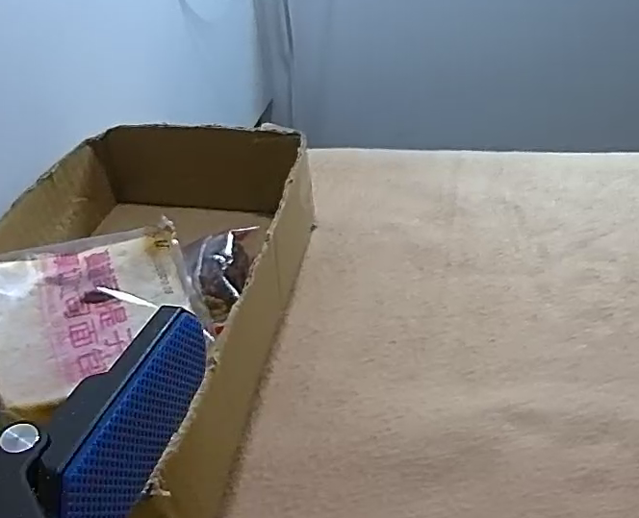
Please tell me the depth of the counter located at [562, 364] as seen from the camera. roughly 28 centimetres
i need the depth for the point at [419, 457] roughly 25 centimetres
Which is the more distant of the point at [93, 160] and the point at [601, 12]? the point at [601, 12]
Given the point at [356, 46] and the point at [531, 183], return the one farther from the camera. the point at [356, 46]
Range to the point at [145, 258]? roughly 28 centimetres
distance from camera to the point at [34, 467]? roughly 8 centimetres
